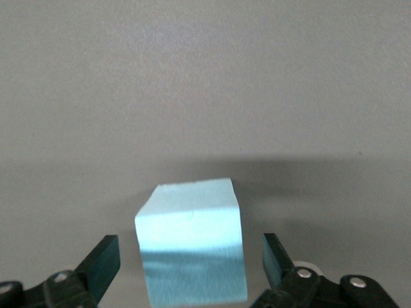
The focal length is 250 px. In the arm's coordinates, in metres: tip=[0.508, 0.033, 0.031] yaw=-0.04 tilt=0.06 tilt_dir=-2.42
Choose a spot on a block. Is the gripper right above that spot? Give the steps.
Block: pixel (191, 249)
Going straight down, the gripper lands at: (191, 250)
Gap right in the image ≈ 0.003 m
Gap up in the image ≈ 0.015 m
Image right, in the arm's axes = (cos(yaw), sin(yaw)) = (cos(-0.04), sin(-0.04)) = (0.999, -0.040)
Image up, in the arm's axes = (-sin(yaw), cos(yaw)) = (0.040, 0.999)
Move = gap right × image right + gap up × image up = 0.003 × (0.999, -0.040) + 0.015 × (0.040, 0.999) = (0.004, 0.015) m
Goal = tip + move = (0.508, 0.033) + (0.004, 0.015) = (0.512, 0.048) m
Distance to move = √(0.004² + 0.015²) = 0.016 m
Lined up (within 0.02 m)? 0.016 < 0.02, so yes
